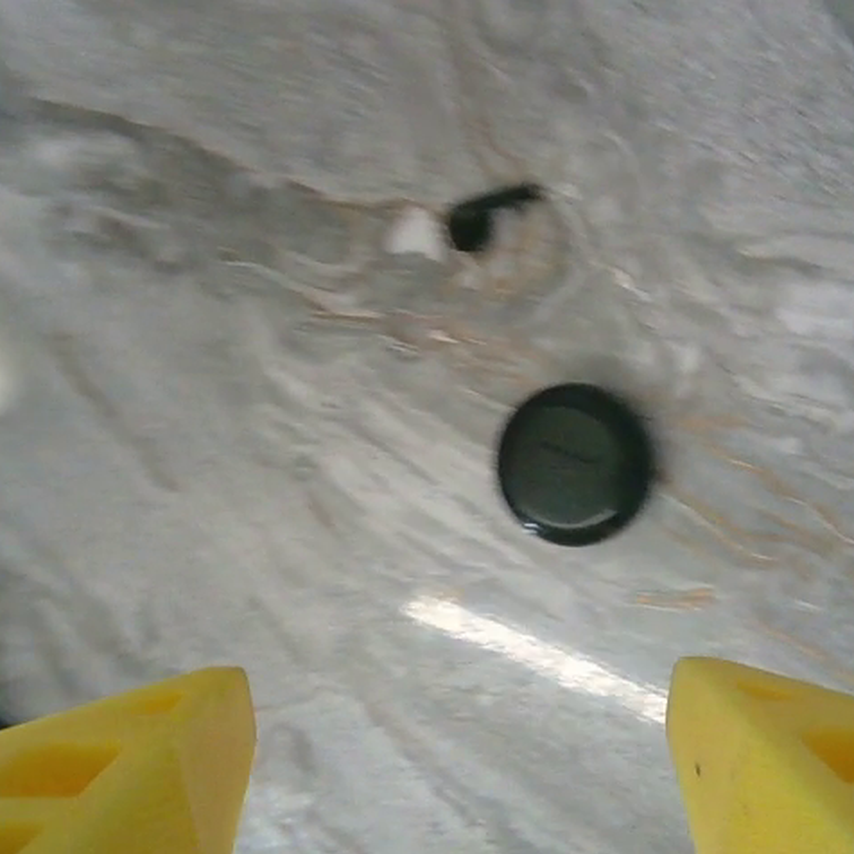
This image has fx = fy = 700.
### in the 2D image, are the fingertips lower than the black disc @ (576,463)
yes

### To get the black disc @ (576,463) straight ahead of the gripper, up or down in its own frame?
down

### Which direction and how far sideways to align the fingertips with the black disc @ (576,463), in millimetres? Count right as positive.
+35

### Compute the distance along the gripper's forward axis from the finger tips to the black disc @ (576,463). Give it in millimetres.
111

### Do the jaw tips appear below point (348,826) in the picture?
no

